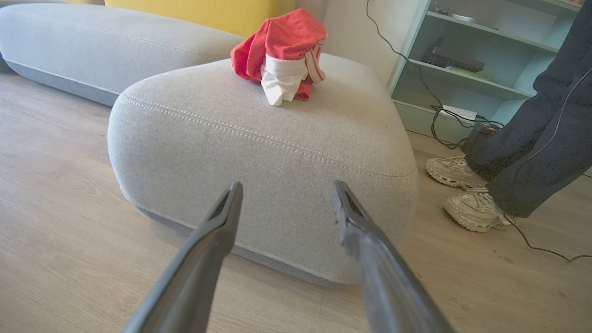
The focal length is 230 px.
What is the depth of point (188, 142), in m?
0.35
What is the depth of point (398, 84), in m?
1.44
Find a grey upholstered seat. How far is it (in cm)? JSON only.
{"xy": [259, 138], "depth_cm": 33.3}
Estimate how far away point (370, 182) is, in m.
0.32
